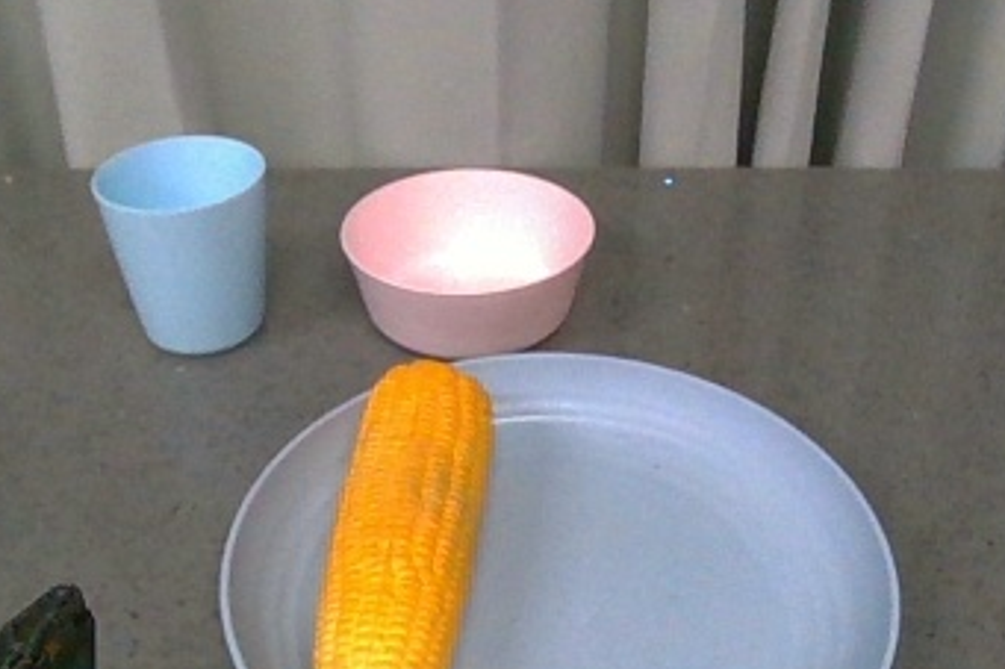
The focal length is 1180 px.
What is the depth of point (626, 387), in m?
0.482
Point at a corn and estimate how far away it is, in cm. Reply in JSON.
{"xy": [408, 520], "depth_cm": 38.6}
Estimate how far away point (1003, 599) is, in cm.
41.7
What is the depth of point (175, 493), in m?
0.470
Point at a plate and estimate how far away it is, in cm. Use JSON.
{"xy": [676, 646], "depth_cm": 39.3}
